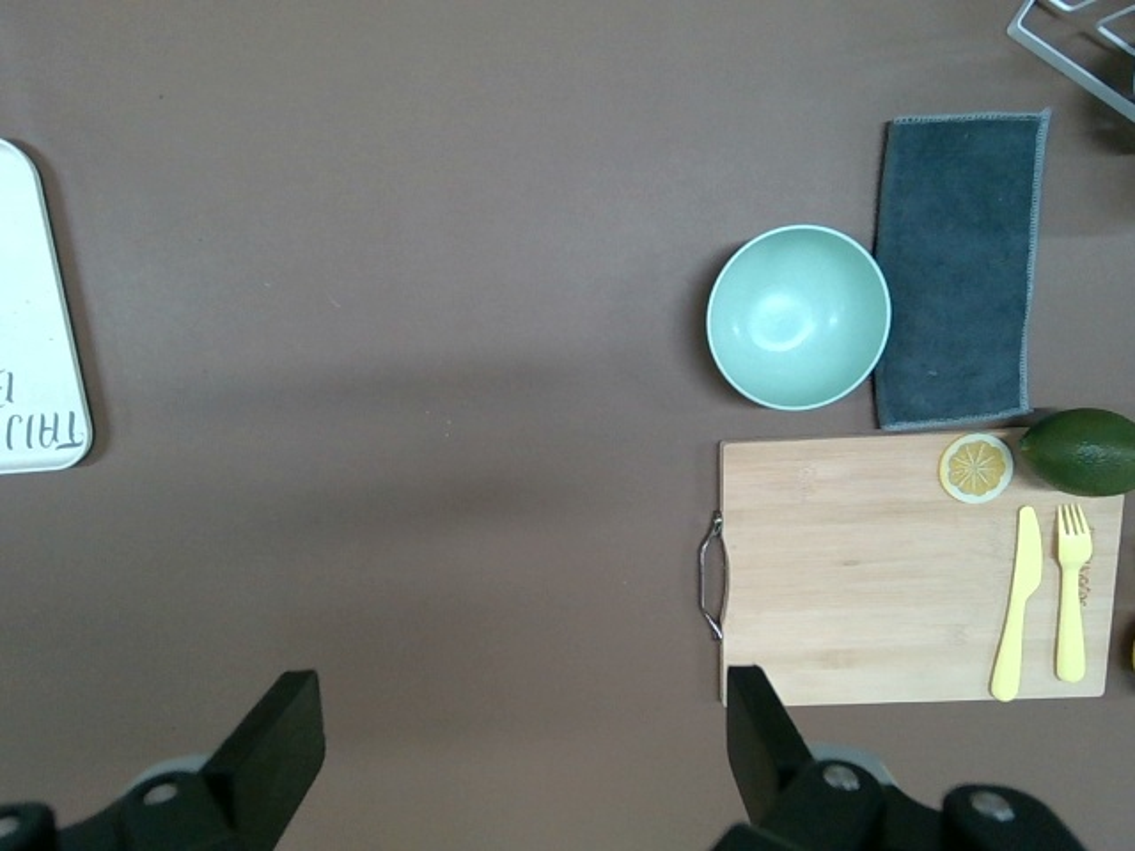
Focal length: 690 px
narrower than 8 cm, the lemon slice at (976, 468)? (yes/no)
Yes
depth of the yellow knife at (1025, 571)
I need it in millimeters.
568
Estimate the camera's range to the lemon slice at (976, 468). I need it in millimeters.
552
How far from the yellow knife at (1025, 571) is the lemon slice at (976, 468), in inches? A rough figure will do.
4
